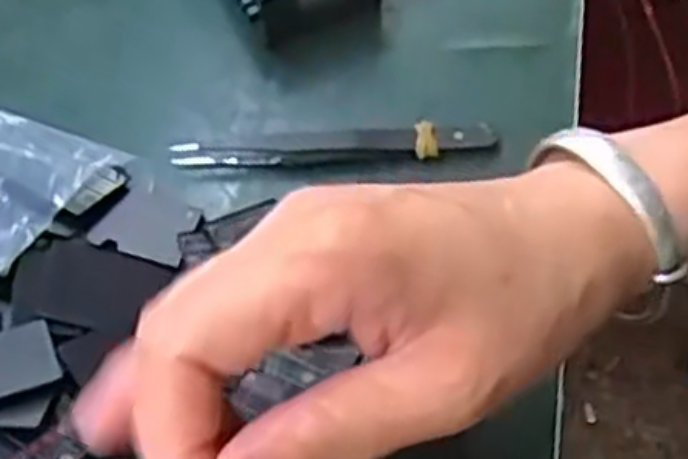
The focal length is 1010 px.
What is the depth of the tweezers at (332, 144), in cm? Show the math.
Edges: (169, 159), (497, 134)
True span across the view: about 12.0 cm
Span in the image = sqrt((497 - 169)^2 + (159 - 134)^2) = 329 px
Distance from the camera = focal length * true span / span in the image = 1010 * 12.0 / 329 = 36.8 cm
